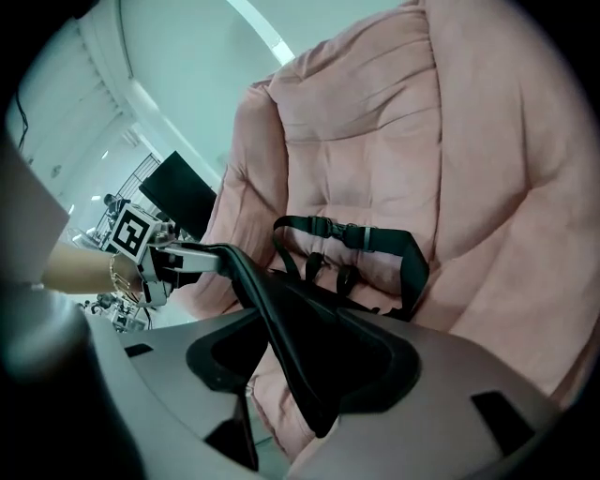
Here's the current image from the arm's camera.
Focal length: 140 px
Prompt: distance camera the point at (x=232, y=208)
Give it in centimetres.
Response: Looks like 35.9 cm.

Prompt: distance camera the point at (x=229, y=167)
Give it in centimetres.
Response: Looks like 35.6 cm.

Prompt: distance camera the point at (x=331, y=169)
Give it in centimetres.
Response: Looks like 28.0 cm.

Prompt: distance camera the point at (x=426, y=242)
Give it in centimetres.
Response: Looks like 16.5 cm.

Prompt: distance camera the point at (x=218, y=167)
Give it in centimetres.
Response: Looks like 139.3 cm.

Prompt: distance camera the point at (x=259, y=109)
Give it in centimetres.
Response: Looks like 29.1 cm.

